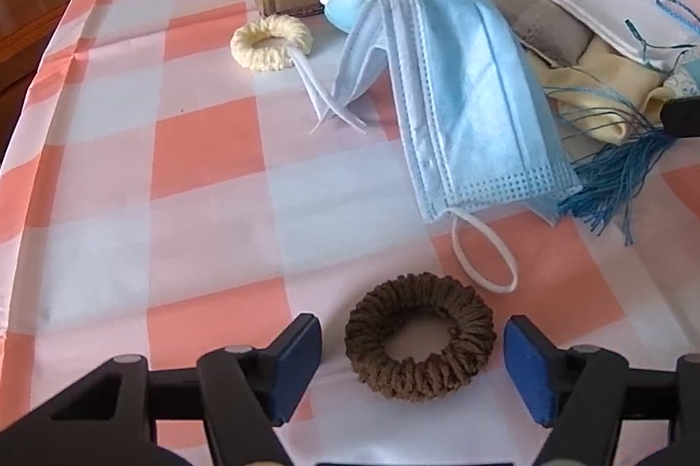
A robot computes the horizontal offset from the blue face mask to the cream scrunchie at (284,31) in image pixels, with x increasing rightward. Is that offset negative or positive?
negative

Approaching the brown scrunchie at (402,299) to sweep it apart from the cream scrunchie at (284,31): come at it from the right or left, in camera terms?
left

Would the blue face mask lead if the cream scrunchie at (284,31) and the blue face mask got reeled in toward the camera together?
yes

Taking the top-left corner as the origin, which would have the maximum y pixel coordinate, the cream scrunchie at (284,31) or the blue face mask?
the blue face mask

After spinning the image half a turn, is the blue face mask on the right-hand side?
no

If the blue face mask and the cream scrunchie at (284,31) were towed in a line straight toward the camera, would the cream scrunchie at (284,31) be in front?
no

